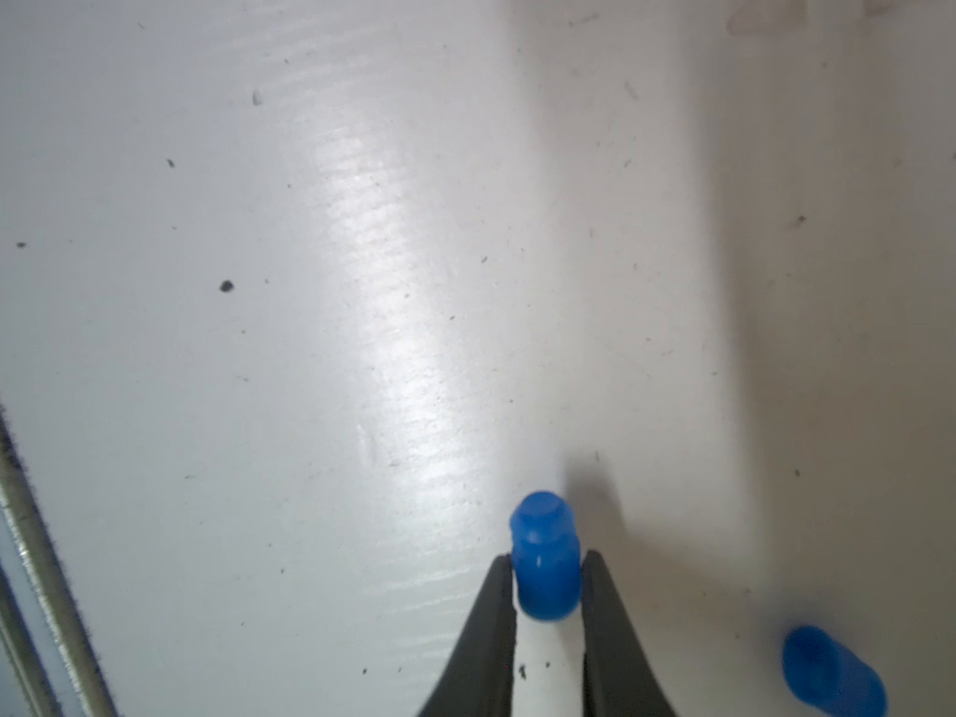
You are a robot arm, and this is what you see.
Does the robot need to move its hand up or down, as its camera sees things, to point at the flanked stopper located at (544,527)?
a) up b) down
a
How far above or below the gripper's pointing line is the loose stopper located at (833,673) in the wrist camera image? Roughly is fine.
Down by 19 millimeters.
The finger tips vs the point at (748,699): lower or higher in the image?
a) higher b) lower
a
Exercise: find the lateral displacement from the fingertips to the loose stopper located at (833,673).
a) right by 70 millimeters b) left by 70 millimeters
a
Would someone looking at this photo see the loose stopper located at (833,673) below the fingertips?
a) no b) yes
b
